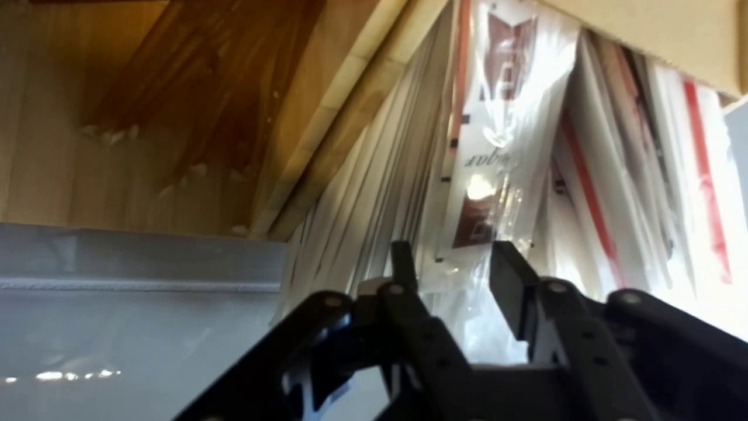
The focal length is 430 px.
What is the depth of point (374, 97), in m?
0.150
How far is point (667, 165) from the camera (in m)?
0.156
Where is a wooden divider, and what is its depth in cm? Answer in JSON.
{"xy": [345, 116], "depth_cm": 16.0}
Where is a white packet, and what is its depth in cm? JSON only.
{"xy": [496, 140], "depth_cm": 15.0}
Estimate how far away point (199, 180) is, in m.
0.217
